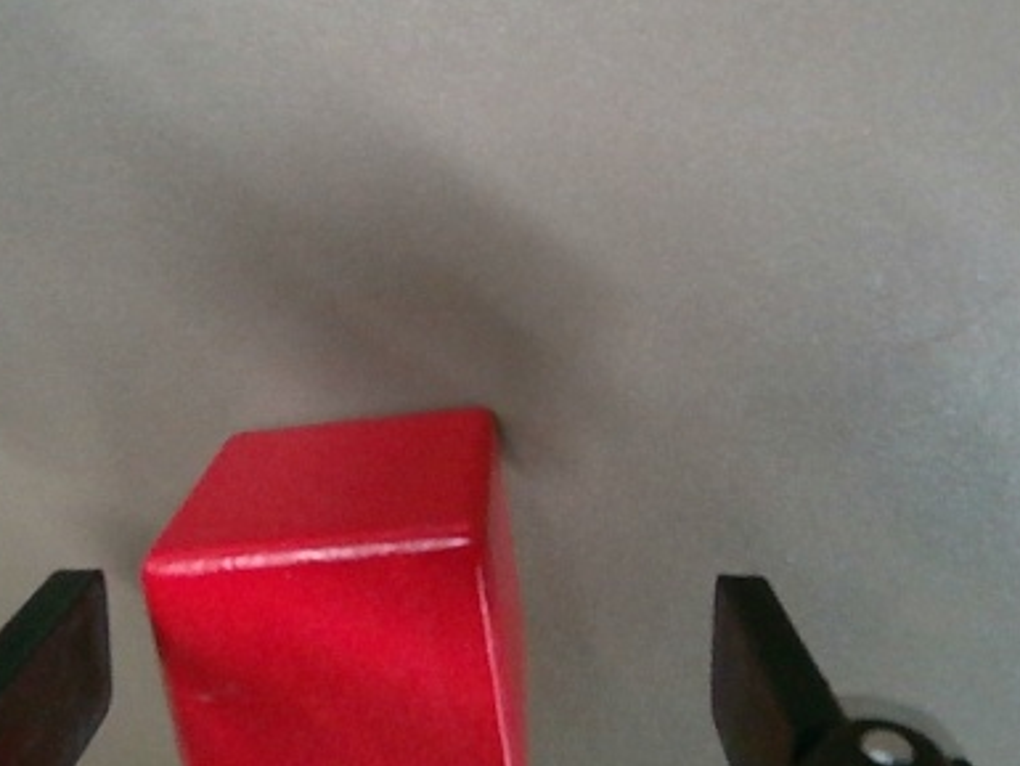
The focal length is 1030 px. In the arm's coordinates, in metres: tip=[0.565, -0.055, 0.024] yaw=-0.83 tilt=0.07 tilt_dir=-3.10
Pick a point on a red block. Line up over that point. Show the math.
Red block: at (329, 579)
Spot straight below the gripper: (412, 640)
Gap right in the image ≈ -0.007 m
Gap up in the image ≈ 0.022 m
Image right, in the arm's axes = (cos(yaw), sin(yaw)) = (cos(-0.83), sin(-0.83)) = (0.675, -0.738)
Image up, in the arm's axes = (-sin(yaw), cos(yaw)) = (0.738, 0.675)
Move = gap right · image right + gap up · image up = -0.007 · (0.675, -0.738) + 0.022 · (0.738, 0.675) = (0.012, 0.020) m
New position = tip + move = (0.565, -0.055) + (0.012, 0.020) = (0.577, -0.035) m
Length of the move = √(0.012² + 0.020²) = 0.023 m
Lined up already (within 0.02 m)? 0.023 ≥ 0.02, so no
